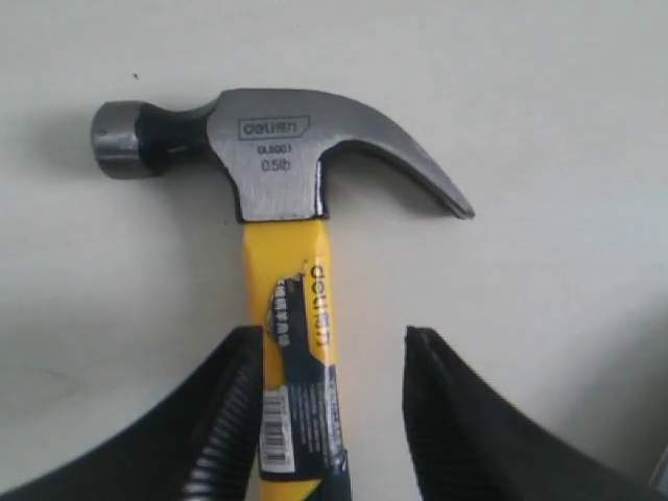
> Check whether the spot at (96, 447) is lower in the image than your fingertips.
yes
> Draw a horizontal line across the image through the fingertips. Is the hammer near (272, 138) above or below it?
above
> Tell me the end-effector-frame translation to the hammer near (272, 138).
left by 1.8 centimeters, up by 4.6 centimeters and forward by 3.8 centimeters
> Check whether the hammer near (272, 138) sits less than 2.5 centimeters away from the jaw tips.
no
